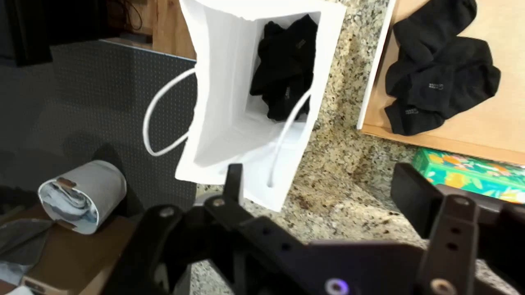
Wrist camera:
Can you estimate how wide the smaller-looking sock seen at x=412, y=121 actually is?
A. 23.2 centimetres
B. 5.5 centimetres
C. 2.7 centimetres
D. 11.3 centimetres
B
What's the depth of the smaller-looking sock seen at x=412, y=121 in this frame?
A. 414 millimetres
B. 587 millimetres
B
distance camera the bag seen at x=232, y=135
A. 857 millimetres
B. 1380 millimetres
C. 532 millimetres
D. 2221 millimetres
C
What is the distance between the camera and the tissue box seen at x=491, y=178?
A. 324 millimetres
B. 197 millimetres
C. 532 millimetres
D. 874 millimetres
C
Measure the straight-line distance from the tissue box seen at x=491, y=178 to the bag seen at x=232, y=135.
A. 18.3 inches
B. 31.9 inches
A
